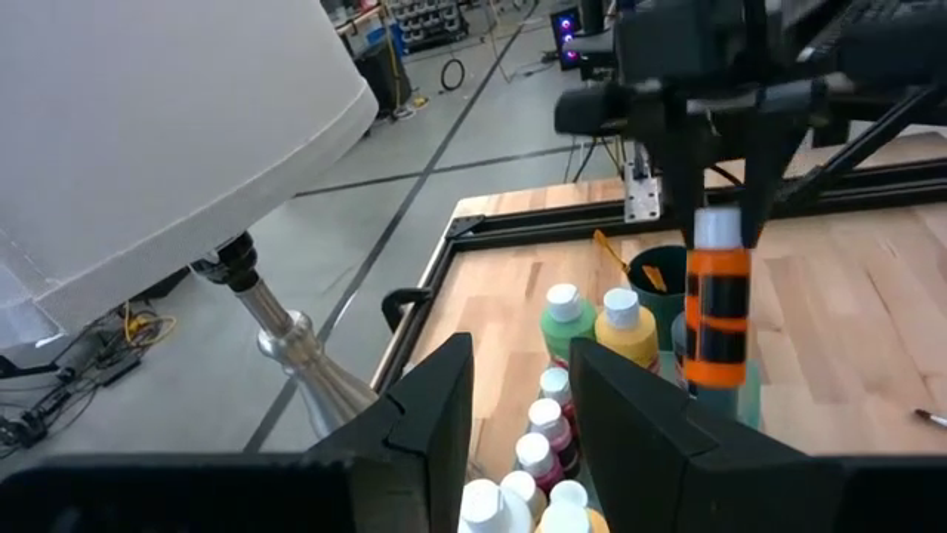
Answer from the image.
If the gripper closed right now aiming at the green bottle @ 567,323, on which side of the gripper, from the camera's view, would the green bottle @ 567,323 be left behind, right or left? right
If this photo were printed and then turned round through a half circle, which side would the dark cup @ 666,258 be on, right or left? left
